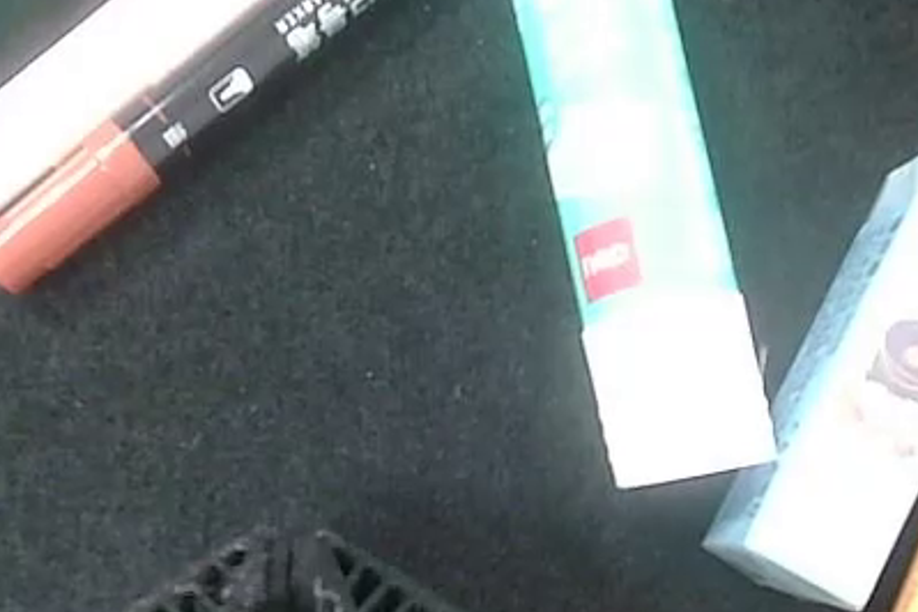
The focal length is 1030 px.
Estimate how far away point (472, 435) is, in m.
0.14
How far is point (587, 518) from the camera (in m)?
0.14
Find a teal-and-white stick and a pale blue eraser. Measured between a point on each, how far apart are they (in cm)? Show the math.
Teal-and-white stick: pixel (631, 187), depth ≈ 12.2 cm
Pale blue eraser: pixel (884, 378), depth ≈ 12.4 cm
Offset across the image ≈ 3.8 cm
Depth offset = 12.4 − 12.2 = 0.2 cm
Straight-line distance = √(offset across the image² + depth offset²) = √(3.8² + 0.2²) = 3.8 cm
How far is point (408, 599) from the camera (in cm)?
11.7
